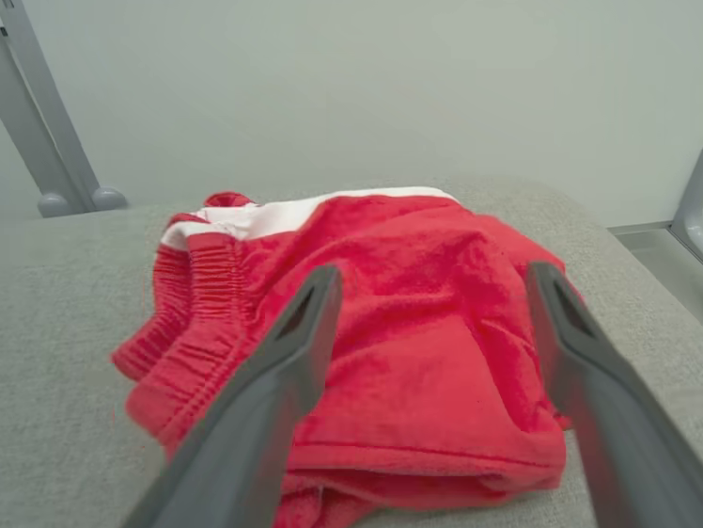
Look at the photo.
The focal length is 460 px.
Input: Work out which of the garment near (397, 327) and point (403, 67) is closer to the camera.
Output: the garment near (397, 327)
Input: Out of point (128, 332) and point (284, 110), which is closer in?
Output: point (128, 332)
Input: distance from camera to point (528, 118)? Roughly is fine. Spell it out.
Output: sixty-six centimetres
